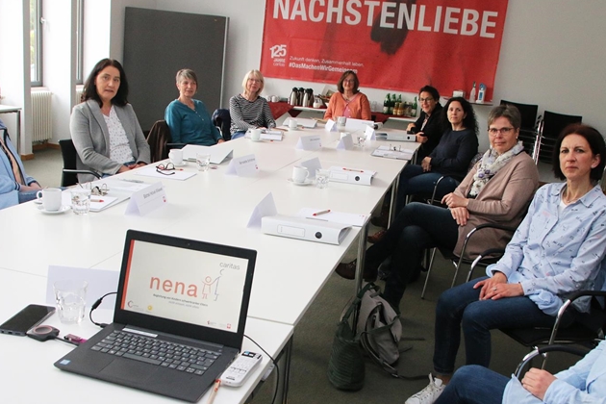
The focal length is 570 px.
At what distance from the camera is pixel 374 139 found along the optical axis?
17.5ft

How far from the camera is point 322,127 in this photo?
6.09 metres

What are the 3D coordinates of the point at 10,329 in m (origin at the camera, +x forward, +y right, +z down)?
(1.30, -0.67, 0.29)

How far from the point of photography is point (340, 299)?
3.36 meters

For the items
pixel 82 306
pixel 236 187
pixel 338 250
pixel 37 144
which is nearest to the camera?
pixel 82 306

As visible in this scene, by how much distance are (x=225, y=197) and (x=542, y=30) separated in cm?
600

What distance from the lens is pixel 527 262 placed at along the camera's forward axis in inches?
93.9

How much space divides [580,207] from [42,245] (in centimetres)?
198

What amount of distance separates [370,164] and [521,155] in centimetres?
117

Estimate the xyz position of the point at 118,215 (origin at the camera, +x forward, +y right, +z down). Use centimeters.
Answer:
(230, -74, 6)

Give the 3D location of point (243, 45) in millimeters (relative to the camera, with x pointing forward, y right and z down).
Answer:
(8099, -826, -2184)

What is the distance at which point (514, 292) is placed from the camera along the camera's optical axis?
2.24 meters

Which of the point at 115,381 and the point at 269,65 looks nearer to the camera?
the point at 115,381

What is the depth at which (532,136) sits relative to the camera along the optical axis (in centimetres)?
713

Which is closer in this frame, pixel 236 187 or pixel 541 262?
pixel 541 262

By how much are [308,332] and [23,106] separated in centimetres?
470

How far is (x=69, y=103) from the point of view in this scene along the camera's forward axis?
693 cm

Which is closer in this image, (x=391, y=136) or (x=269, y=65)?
(x=391, y=136)

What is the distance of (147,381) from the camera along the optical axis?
1142mm

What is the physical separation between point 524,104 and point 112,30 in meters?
5.35

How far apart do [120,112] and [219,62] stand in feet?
13.3

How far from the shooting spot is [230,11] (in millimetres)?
8070

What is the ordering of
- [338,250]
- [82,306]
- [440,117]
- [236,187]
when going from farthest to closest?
[440,117]
[236,187]
[338,250]
[82,306]
